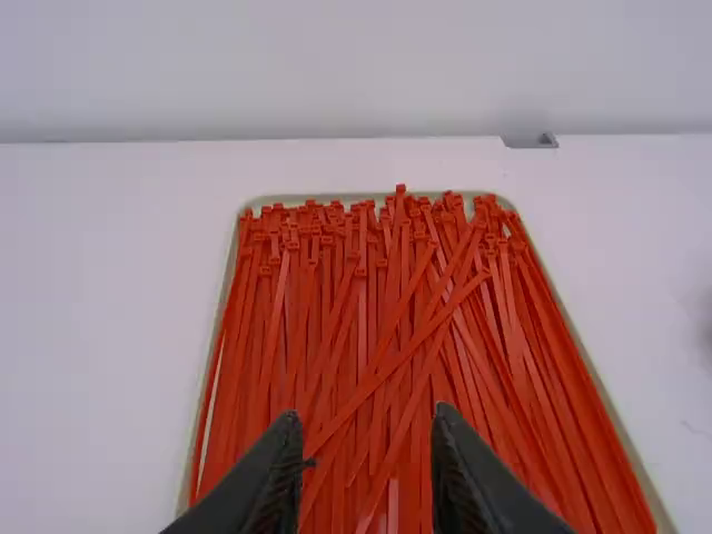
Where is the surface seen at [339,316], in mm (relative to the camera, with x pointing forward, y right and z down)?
(312, -18, 32)

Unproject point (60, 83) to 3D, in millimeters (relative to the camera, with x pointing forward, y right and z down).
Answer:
(478, -339, -208)

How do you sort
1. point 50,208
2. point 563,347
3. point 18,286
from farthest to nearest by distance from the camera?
point 50,208
point 18,286
point 563,347

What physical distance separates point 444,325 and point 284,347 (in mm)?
113

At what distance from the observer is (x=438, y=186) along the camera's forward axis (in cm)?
45.9

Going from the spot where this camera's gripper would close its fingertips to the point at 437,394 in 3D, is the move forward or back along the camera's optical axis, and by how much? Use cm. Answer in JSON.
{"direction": "forward", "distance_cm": 17.7}

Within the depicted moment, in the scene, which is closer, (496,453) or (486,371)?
(496,453)

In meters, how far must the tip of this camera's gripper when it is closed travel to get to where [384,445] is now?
0.171

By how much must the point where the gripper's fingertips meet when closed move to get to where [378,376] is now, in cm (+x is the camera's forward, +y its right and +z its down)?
(18.3, 0.8, 3.3)

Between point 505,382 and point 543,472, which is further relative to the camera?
point 505,382

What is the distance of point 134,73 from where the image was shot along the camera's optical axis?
1.566ft

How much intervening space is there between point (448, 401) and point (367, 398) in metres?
0.051

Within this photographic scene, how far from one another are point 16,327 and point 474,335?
0.334m

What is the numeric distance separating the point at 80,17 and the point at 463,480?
55.6 cm

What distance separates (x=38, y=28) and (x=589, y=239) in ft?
1.923

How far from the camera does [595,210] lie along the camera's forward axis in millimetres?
437

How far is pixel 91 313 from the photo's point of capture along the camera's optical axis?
0.328 metres

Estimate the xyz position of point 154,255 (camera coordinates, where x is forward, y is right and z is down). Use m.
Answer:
(0.374, -0.183, -0.014)

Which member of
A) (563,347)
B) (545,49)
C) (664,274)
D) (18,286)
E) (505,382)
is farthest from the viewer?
(545,49)

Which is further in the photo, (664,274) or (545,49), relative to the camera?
(545,49)

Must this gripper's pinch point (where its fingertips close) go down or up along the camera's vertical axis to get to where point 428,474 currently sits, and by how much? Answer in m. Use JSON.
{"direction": "down", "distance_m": 0.078}

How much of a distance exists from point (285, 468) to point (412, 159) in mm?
447

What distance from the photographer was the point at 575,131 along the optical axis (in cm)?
56.9

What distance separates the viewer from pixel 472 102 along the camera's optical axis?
20.93 inches

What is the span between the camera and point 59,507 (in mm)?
235

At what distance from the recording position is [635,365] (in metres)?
0.310

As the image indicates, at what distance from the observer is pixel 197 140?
537 mm
